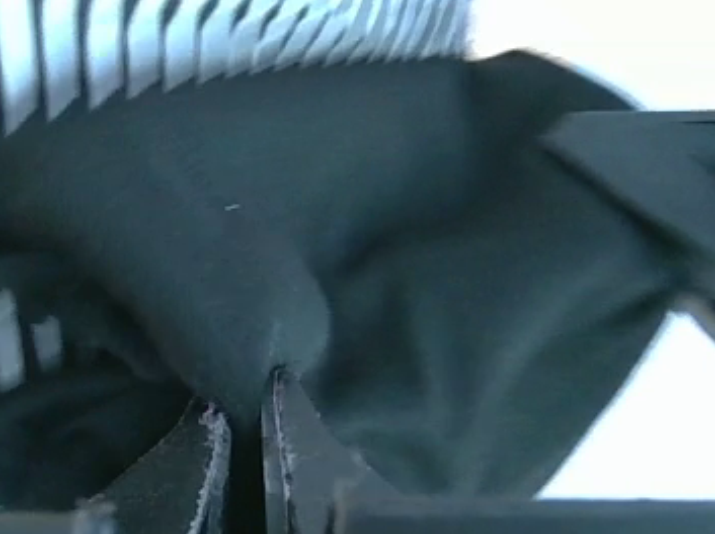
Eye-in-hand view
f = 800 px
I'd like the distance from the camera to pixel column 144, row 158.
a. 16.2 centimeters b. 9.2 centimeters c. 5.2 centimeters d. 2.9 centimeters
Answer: a
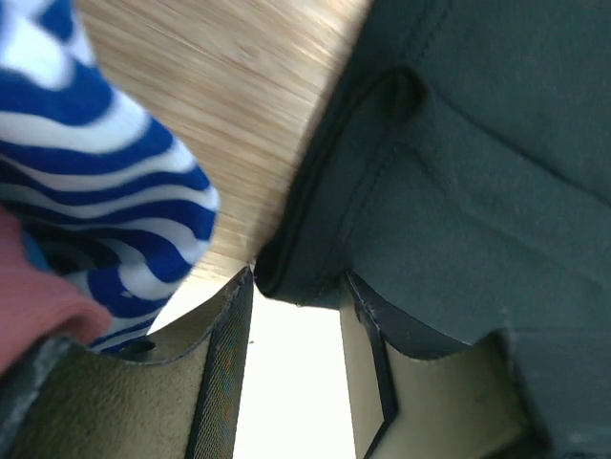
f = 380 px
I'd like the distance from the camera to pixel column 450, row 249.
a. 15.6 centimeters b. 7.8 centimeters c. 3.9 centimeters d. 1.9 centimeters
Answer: a
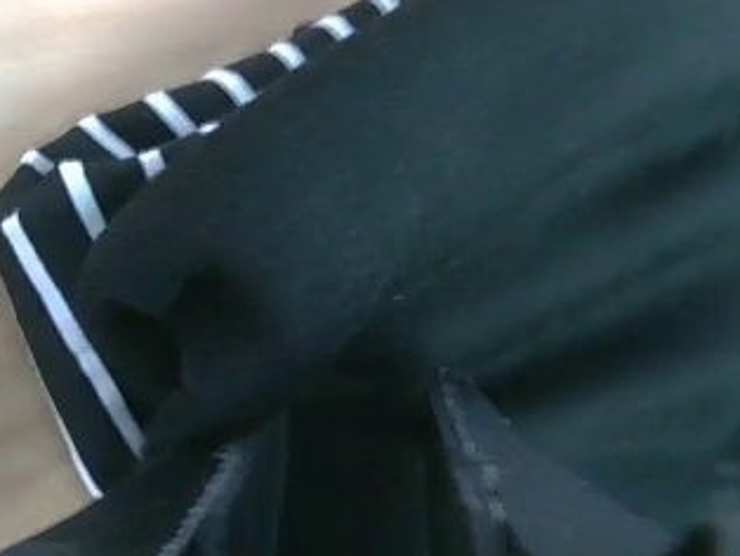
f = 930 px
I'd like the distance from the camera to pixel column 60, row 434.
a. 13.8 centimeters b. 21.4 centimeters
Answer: a
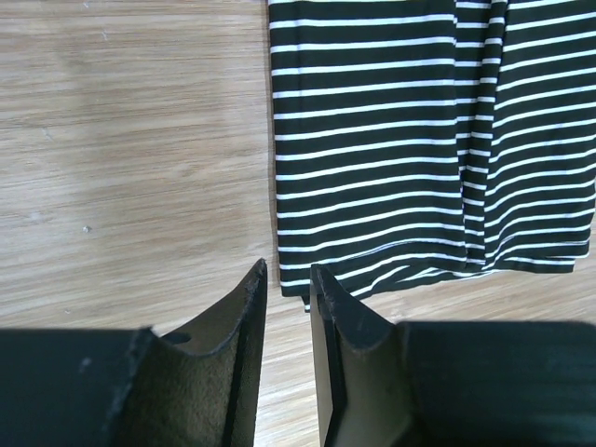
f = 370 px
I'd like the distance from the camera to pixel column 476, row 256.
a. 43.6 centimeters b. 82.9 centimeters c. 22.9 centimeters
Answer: c
